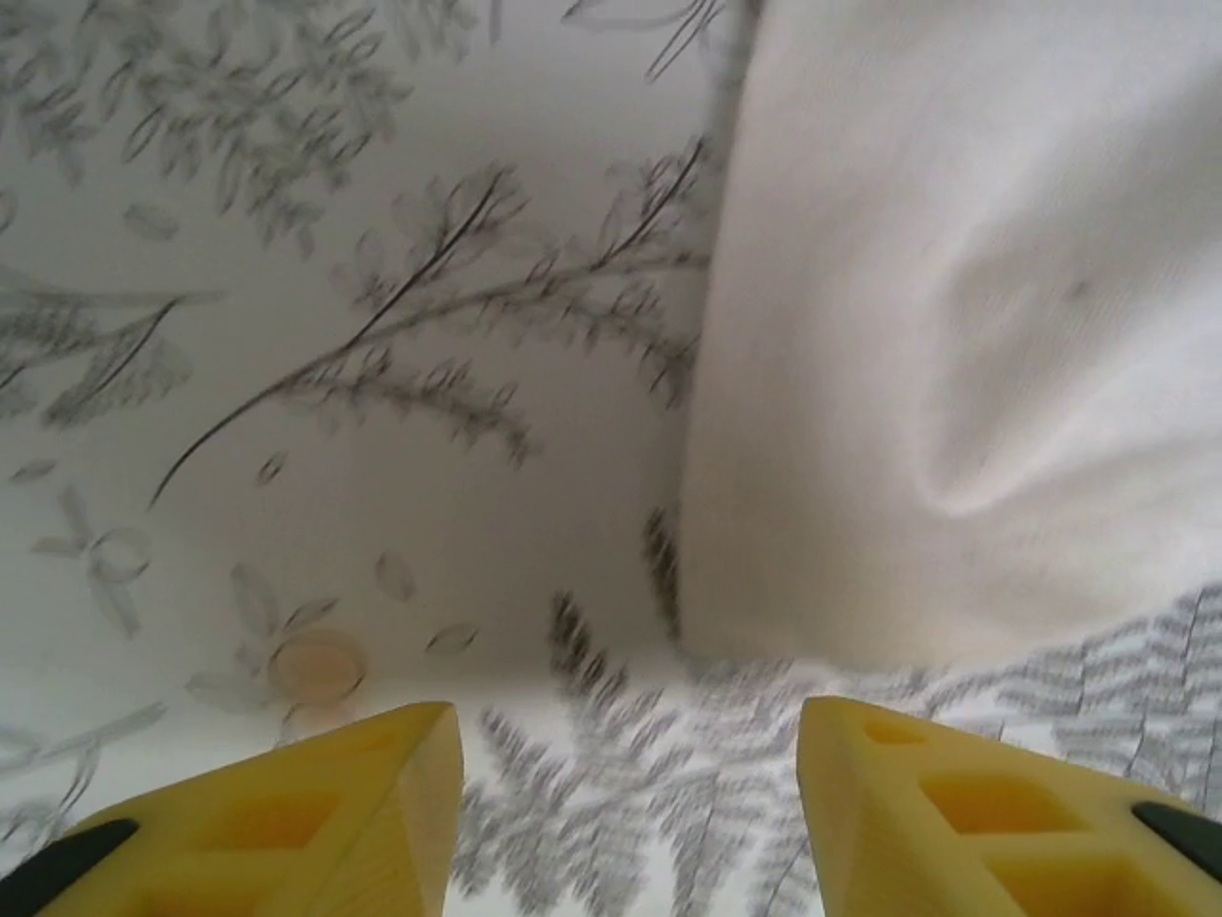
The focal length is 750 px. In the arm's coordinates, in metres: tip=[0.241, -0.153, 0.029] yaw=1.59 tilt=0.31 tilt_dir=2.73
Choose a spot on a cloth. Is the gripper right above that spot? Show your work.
Cloth: pixel (957, 440)
Spot straight below the gripper: (615, 671)
Offset right in the image ≈ 0.051 m
Offset up in the image ≈ 0.034 m
Image right, in the arm's axes = (cos(yaw), sin(yaw)) = (cos(1.59), sin(1.59)) = (-0.019, 1.000)
Image up, in the arm's axes = (-sin(yaw), cos(yaw)) = (-1.000, -0.019)
Move = offset right * image right + offset up * image up = 0.051 * (-0.019, 1.000) + 0.034 * (-1.000, -0.019) = (-0.035, 0.050) m
Goal = tip + move = (0.241, -0.153) + (-0.035, 0.050) = (0.206, -0.103) m
Distance to move = sqrt((-0.035)^2 + 0.050^2) = 0.061 m
Lined up (within 0.02 m)? 0.061 >= 0.02, so no
